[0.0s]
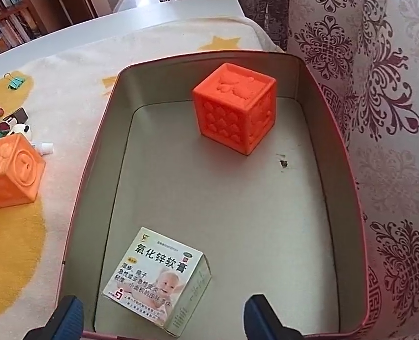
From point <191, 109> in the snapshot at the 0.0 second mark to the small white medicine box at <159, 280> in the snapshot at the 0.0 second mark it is 20 cm.
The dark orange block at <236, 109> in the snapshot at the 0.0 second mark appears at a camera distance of 23 cm.
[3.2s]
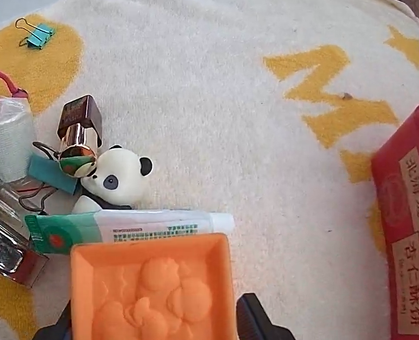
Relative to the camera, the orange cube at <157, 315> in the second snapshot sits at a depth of 8 cm.
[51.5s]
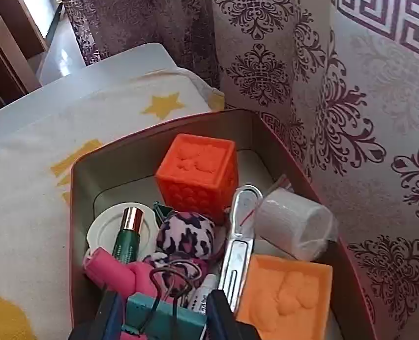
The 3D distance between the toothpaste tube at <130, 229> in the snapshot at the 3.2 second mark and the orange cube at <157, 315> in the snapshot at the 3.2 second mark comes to 5 cm.
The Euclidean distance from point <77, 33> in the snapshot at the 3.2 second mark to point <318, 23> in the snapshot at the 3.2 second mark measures 20 cm.
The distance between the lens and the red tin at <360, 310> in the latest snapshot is 15 cm.
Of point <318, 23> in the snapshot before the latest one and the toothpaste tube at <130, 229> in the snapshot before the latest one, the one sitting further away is point <318, 23> in the snapshot before the latest one.
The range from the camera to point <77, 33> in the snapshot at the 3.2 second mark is 22 cm.
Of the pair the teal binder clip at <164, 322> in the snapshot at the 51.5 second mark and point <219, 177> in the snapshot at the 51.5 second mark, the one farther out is point <219, 177> in the snapshot at the 51.5 second mark.
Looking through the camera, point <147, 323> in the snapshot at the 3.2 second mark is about 8 cm away.
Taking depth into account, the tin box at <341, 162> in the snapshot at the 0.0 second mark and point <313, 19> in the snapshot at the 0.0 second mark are 39 cm apart.
